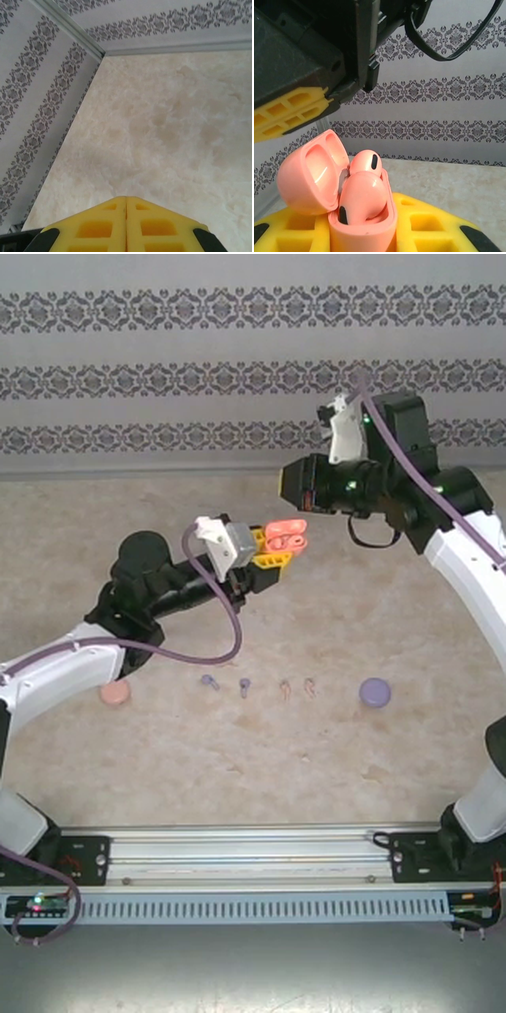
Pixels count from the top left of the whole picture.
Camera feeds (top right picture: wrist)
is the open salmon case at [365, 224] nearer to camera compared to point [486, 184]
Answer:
yep
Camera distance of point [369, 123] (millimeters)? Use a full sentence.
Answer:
The range from the camera to point [369, 123] is 739 millimeters.
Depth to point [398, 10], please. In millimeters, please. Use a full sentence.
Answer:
The camera is separated from point [398, 10] by 111 millimeters.
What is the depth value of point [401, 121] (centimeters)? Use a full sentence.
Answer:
Point [401, 121] sits 69.7 centimeters from the camera.
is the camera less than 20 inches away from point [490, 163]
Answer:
nope
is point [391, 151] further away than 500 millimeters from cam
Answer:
yep
